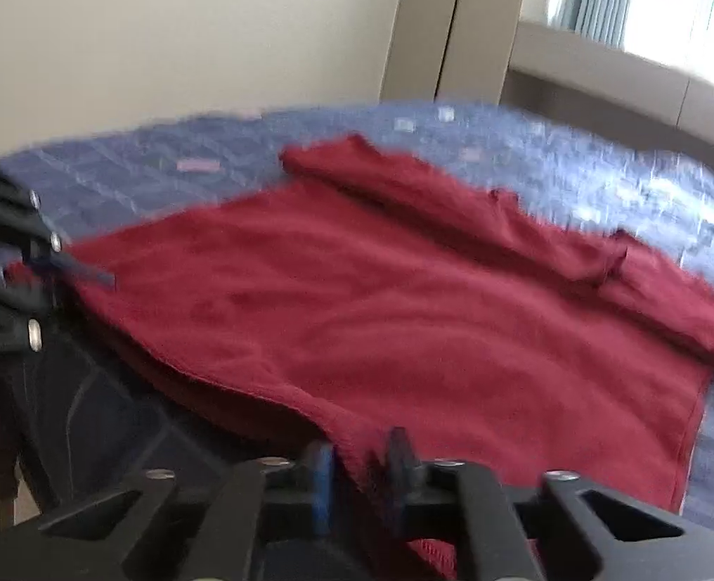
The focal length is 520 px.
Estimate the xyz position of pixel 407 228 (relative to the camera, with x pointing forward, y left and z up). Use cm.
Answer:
(46.7, -4.5, 5.5)

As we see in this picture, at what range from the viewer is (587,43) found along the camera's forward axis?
5.524 ft

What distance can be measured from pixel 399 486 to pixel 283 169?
49.8 centimetres

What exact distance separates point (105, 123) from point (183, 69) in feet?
0.958

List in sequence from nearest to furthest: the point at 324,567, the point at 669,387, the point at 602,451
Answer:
the point at 324,567, the point at 602,451, the point at 669,387

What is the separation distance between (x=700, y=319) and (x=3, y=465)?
1.981ft

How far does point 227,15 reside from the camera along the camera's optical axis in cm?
146.0

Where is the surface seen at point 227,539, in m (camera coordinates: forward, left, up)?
(0.066, 0.018, -0.035)

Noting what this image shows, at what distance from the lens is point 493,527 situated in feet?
0.231

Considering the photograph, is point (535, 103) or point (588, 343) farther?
point (535, 103)

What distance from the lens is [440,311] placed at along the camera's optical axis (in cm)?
31.5

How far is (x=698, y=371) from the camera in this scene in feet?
1.068

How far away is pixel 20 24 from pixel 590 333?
1361 mm

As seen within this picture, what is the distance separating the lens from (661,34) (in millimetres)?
1916

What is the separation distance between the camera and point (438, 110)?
45.34 inches

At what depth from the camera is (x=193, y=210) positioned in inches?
15.77

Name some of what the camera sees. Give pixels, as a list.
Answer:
- window ledge (671, 88)

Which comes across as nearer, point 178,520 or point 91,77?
point 178,520
